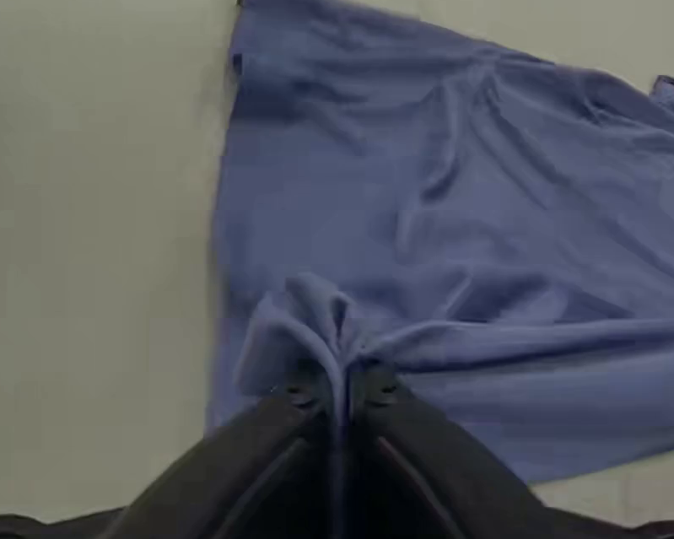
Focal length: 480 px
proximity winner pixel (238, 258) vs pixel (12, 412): Pixel (12, 412).
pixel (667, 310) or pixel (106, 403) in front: Pixel (106, 403).
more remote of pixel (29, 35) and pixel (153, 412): Pixel (29, 35).
